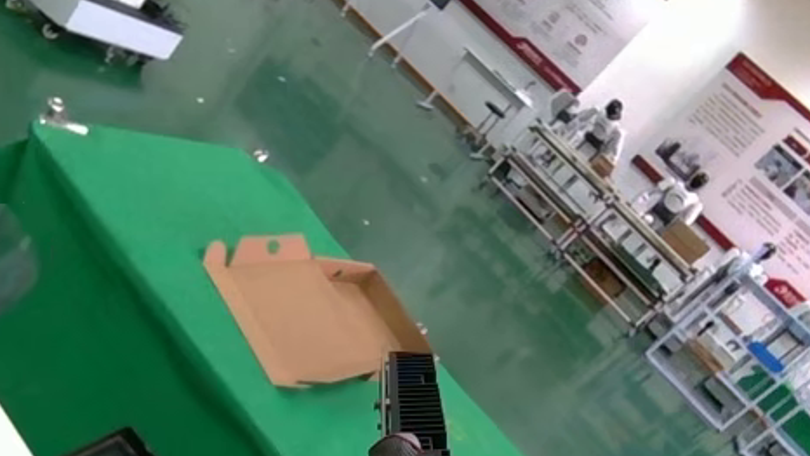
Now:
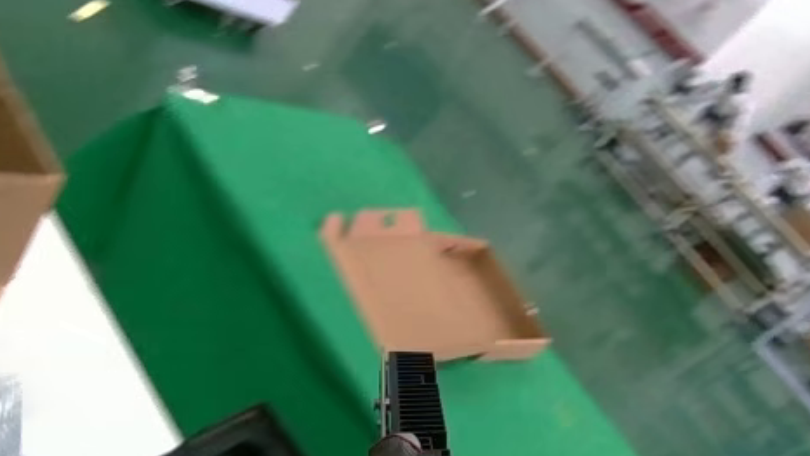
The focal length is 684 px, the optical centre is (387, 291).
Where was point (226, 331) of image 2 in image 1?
[107, 367]
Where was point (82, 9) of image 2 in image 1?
out of view
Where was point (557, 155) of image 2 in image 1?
[452, 183]
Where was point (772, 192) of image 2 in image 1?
[650, 210]
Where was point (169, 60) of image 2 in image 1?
[46, 94]
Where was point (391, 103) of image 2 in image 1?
[286, 136]
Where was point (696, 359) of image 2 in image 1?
[592, 371]
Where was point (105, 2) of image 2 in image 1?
out of view
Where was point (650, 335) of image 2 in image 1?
[549, 350]
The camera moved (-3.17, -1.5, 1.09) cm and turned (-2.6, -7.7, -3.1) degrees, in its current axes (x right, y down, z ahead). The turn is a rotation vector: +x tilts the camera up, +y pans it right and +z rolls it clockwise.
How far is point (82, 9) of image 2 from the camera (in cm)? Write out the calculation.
Match in image 1: out of view, so can't triangulate
Depth by eye ~ 247.5 cm
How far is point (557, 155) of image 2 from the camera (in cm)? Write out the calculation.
Match in image 1: (452, 183)
Lens distortion: small
With the camera's turn undone = (452, 183) rotated by (2.6, 7.7, 3.1) degrees = (554, 154)
Shift in x = 554 - 557 = -3 px, too small to triangulate
Depth by eye ~ 652.3 cm
